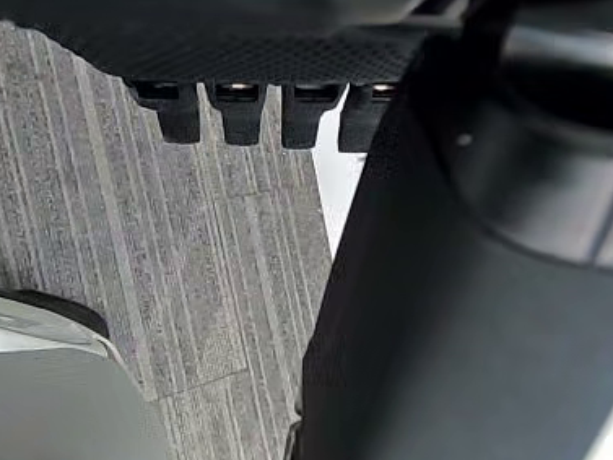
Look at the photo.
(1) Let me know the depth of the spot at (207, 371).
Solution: Approximately 0.562 metres.
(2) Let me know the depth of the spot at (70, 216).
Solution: Approximately 0.502 metres.
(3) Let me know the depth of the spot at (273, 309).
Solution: Approximately 0.611 metres.
